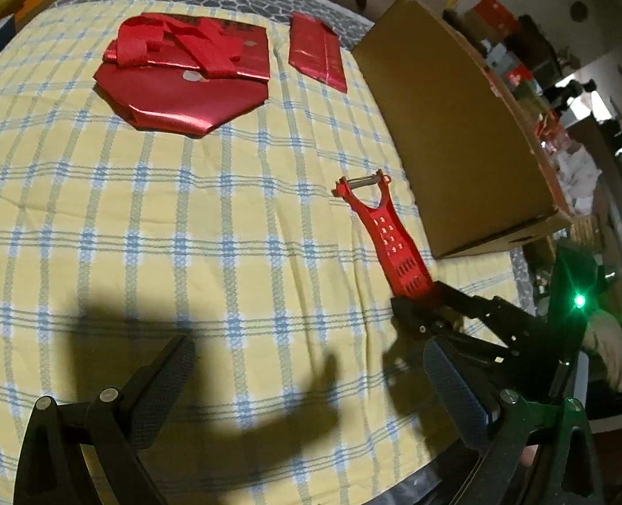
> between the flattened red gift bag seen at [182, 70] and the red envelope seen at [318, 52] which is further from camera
Farther: the red envelope
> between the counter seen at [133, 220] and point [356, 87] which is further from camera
Farther: point [356, 87]
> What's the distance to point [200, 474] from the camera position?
It's 10.5 cm away.
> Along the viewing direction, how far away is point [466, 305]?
I'd say 21.4 cm.
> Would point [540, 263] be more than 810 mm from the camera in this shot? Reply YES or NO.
NO
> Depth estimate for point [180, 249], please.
14.4 cm from the camera.
